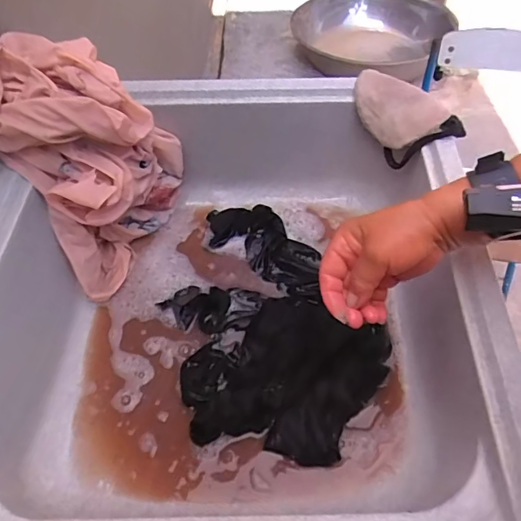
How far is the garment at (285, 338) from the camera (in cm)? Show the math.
Opposite edges: (267, 206), (267, 451)
Real size ≈ 30.7 cm
Size in pixels = 451 − 206 = 245 px
Focal length ≈ 480 px
Depth = focal length × real size ÷ size in pixels = 480 × 30.7 ÷ 245 = 60.1 cm
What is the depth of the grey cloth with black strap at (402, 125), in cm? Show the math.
Opposite edges: (354, 105), (459, 105)
Real size ≈ 13.3 cm
Size in pixels = 459 − 354 = 105 px
Depth = focal length × real size ÷ size in pixels = 480 × 13.3 ÷ 105 = 60.8 cm
